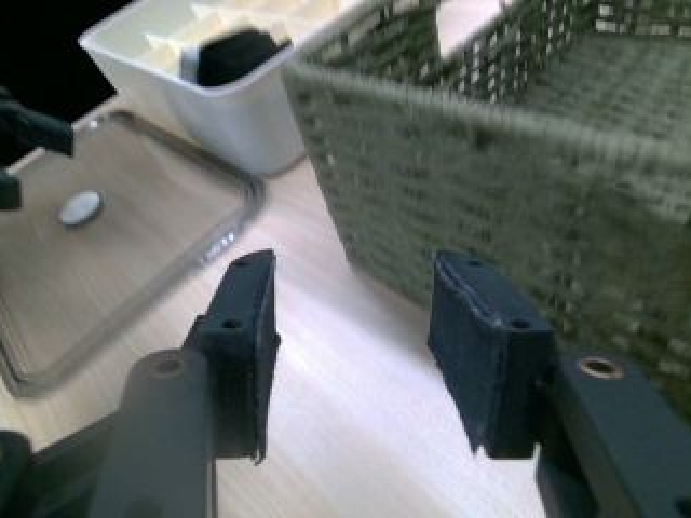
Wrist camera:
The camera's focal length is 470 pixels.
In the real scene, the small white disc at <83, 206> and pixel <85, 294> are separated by 4.0 inches, point to point.
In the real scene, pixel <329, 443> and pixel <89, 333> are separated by 6.9 inches, point to point.
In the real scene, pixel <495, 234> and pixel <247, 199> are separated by 8.1 inches, point to point.
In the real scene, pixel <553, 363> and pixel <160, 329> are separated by 9.6 inches, point to point.
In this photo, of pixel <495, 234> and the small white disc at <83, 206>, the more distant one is the small white disc at <83, 206>.
